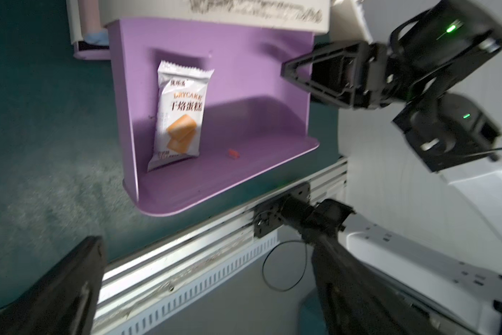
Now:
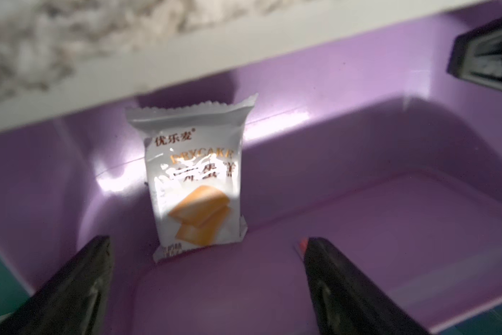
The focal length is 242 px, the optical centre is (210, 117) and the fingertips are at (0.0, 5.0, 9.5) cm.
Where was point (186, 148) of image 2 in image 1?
[181, 90]
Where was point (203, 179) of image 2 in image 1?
[186, 110]
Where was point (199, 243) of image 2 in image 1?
[178, 151]
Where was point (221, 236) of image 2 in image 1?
[190, 149]
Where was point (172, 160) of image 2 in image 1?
[174, 95]
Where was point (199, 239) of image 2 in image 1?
[179, 149]
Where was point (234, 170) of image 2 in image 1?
[200, 108]
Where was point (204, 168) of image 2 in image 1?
[187, 104]
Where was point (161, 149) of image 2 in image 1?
[171, 87]
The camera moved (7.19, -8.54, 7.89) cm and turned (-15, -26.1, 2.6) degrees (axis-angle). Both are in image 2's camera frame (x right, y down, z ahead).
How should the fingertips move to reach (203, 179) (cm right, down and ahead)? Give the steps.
In image 1: (186, 110)
Lens distortion: small
With the camera's turn undone = (186, 110) rotated by (15, 26.1, -2.6) degrees = (300, 39)
Shift in y = 39 − 179 = -140 px
Pixels from centre = 39 − 117 = -78 px
Depth = (focal length × move down − pixels from centre × move ahead) / shift = (242 × (-8.54) − (-78) × 7.89) / (-140) = (-2066.68 − (-615.42)) / (-140) = -1451.26 / (-140) = 10.4 cm
Right of the camera ≈ -0.3 cm
Down from the camera ≈ 2.5 cm
Offset = (right, down, depth) − fingertips = (-0.3, 2.5, 10.4) − (0.0, 5.0, 9.5) = (-0.3, -2.5, 0.9) cm
Between the fingers? no
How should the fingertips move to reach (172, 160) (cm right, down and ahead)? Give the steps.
In image 1: (174, 95)
Lens distortion: small
With the camera's turn undone = (174, 95) rotated by (15, 26.1, -2.6) degrees = (286, 24)
Shift in y = 24 − 160 = -136 px
Pixels from centre = 24 − 117 = -93 px
Depth = (focal length × move down − pixels from centre × move ahead) / shift = (242 × (-8.54) − (-93) × 7.89) / (-136) = (-2066.68 − (-733.77)) / (-136) = -1332.91 / (-136) = 9.8 cm
Right of the camera ≈ -1.6 cm
Down from the camera ≈ 1.6 cm
Offset = (right, down, depth) − fingertips = (-1.6, 1.6, 9.8) − (0.0, 5.0, 9.5) = (-1.6, -3.4, 0.3) cm
Between the fingers? no
